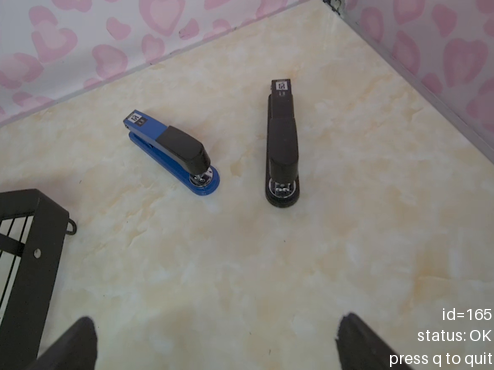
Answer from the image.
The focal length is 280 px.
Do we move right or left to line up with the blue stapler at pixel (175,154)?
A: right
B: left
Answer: B
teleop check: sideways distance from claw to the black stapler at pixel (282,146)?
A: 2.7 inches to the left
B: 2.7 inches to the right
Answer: B
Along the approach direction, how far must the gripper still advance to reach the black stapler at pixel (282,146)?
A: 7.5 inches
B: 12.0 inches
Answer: A
